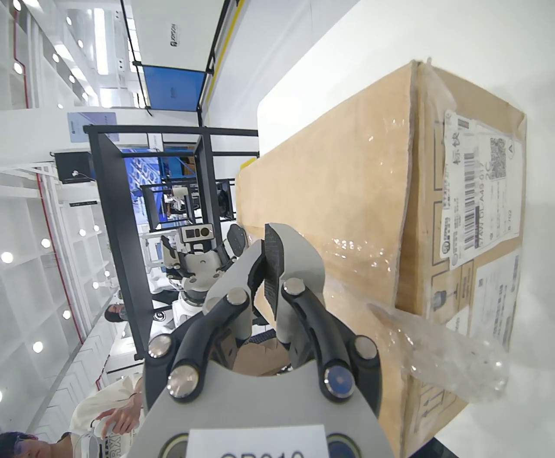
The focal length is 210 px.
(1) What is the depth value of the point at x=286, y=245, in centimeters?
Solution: roughly 9.7 centimeters
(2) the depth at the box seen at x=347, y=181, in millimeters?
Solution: roughly 138 millimeters
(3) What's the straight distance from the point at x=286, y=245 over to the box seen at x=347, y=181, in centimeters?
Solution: roughly 7.0 centimeters
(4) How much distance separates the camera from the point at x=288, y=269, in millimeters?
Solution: roughly 90 millimeters
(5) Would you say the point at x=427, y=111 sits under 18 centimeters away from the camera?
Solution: yes
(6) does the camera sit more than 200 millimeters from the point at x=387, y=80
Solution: no
